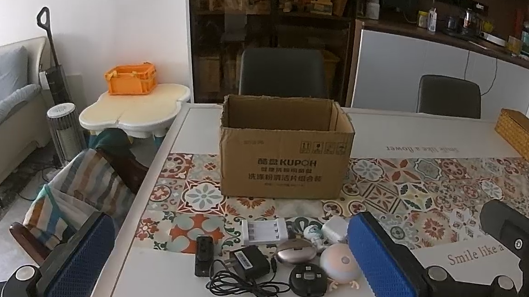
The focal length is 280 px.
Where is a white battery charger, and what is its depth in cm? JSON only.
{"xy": [264, 231], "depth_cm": 45.9}
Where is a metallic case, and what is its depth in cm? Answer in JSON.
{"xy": [293, 251], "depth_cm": 39.3}
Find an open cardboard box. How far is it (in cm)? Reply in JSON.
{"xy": [285, 152], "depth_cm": 47.9}
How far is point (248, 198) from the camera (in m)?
0.543
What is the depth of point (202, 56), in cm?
150.0
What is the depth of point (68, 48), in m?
1.791
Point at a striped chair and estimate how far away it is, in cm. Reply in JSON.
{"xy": [78, 194], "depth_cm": 49.8}
